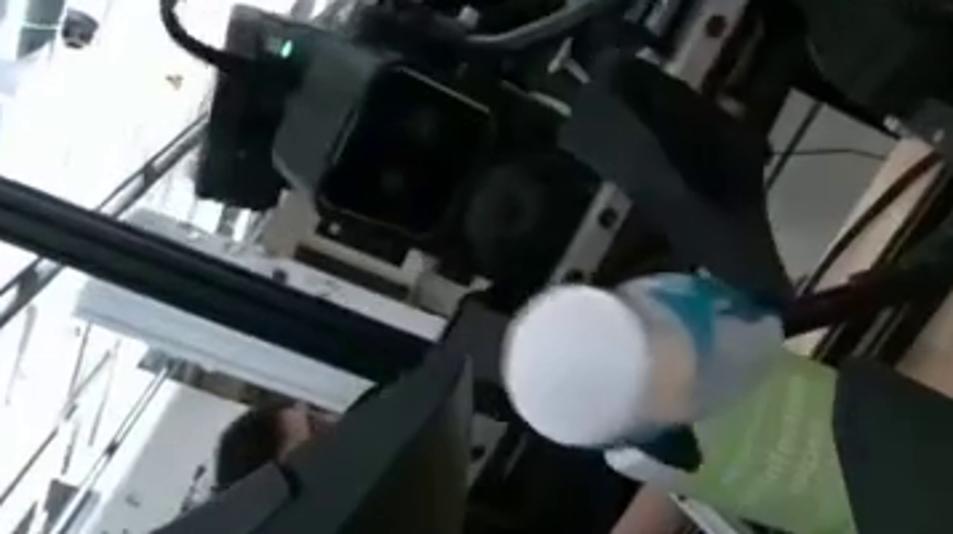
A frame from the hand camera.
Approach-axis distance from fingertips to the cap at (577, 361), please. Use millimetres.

14 millimetres

